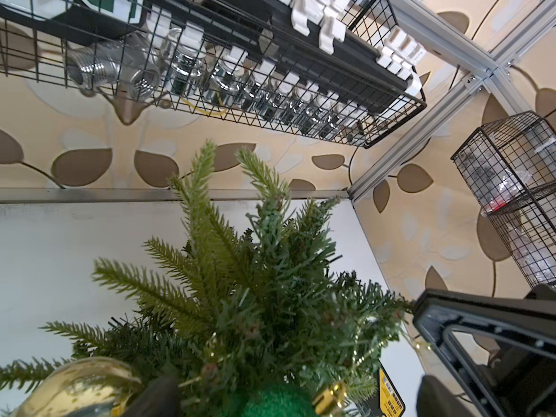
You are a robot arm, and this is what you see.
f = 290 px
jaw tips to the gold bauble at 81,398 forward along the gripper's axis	8 mm
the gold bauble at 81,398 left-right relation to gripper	left
